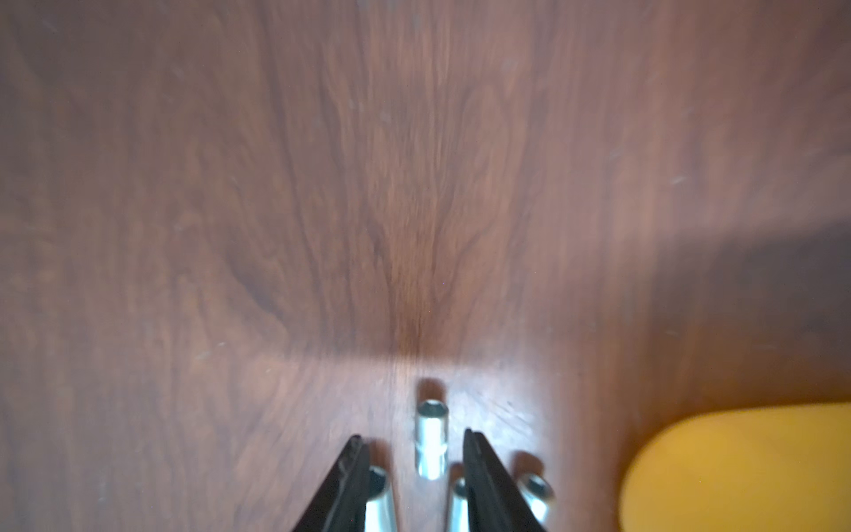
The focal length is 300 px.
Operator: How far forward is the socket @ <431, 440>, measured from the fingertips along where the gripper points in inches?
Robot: Looks like 0.8 inches.
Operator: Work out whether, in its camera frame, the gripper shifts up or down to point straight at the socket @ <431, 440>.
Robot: Down, in the image.
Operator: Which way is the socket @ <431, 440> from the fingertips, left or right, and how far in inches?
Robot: 0.2 inches right or so.
